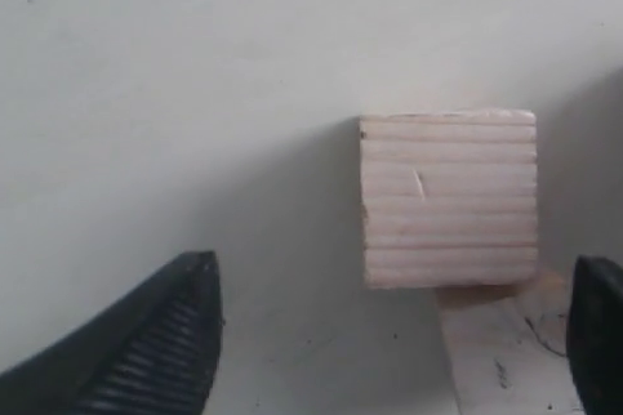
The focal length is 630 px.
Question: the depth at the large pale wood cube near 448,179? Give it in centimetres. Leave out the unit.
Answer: 17.8

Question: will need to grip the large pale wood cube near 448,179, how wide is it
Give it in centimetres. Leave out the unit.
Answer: 4.9

